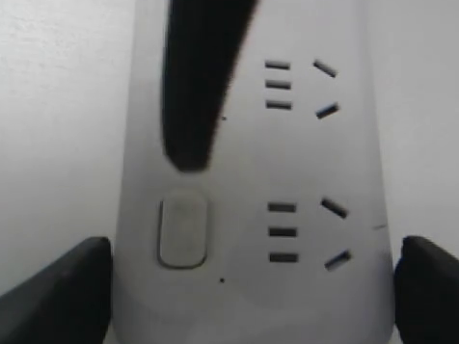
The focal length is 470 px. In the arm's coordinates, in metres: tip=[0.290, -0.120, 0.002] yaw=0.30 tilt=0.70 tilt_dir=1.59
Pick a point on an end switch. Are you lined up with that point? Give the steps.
End switch: pixel (182, 232)
Spot straight below the gripper: (259, 290)
Gap right in the picture ≈ -0.020 m
Gap up in the picture ≈ 0.013 m
Picture right, in the arm's axes = (cos(yaw), sin(yaw)) = (cos(0.30), sin(0.30)) = (0.955, 0.296)
Picture up, in the arm's axes = (-sin(yaw), cos(yaw)) = (-0.296, 0.955)
Move = gap right * picture right + gap up * picture up = -0.020 * (0.955, 0.296) + 0.013 * (-0.296, 0.955) = (-0.023, 0.006) m
Goal = tip + move = (0.290, -0.120) + (-0.023, 0.006) = (0.267, -0.114) m
Distance to move = sqrt((-0.023)^2 + 0.006^2) = 0.024 m
Lined up (within 0.02 m)? 0.024 >= 0.02, so no
